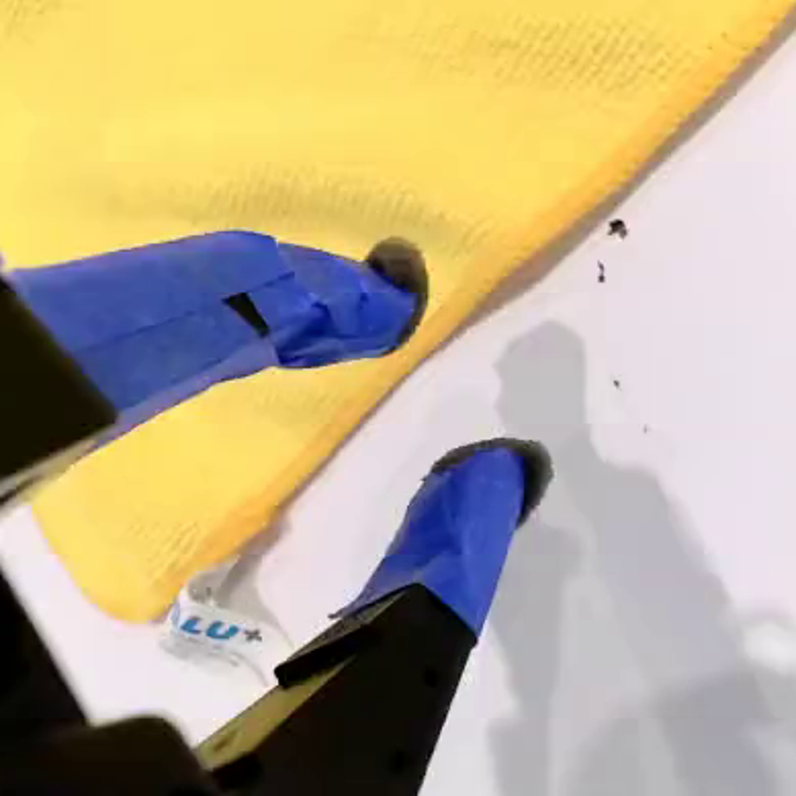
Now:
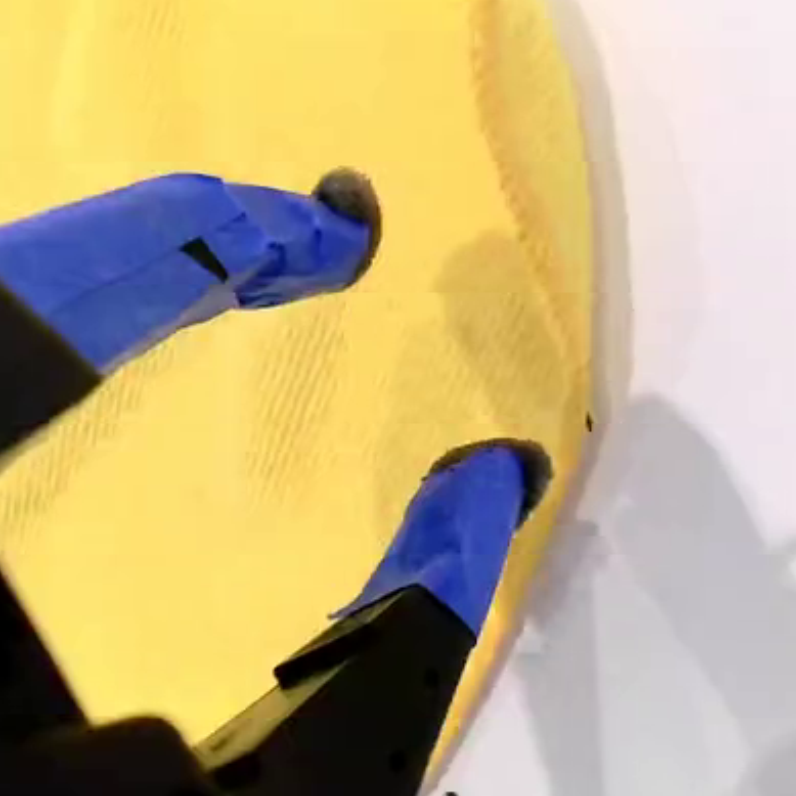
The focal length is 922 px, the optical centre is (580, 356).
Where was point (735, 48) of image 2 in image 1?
out of view
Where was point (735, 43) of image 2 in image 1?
out of view
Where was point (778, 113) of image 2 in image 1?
out of view
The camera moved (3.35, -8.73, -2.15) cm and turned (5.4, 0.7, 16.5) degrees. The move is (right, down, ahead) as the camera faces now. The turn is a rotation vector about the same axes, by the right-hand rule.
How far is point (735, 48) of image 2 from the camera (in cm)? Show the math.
Same point in image 1: out of view, so can't triangulate
Depth by eye ≈ 17.1 cm
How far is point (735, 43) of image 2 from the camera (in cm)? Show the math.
Same point in image 1: out of view, so can't triangulate
Depth by eye ≈ 17.1 cm
